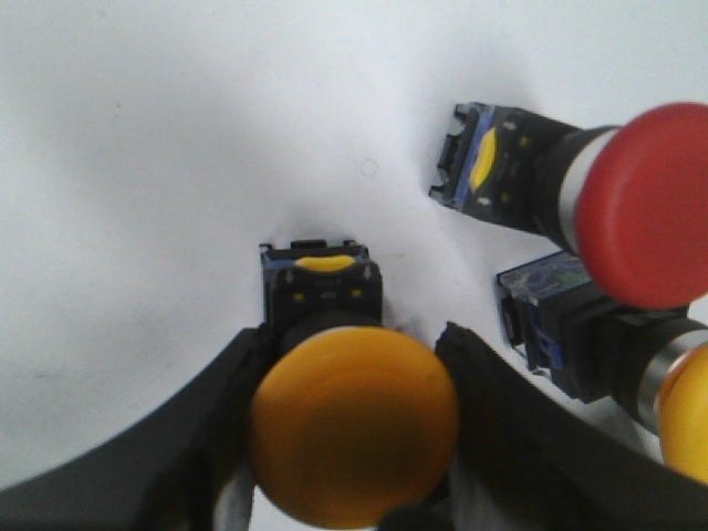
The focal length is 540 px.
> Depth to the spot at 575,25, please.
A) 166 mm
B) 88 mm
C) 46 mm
A
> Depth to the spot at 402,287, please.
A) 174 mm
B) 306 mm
A
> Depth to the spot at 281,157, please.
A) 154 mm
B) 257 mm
A
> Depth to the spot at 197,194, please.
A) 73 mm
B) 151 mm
B
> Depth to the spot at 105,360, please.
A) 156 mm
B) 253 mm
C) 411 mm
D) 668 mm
A
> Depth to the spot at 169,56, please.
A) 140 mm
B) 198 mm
A
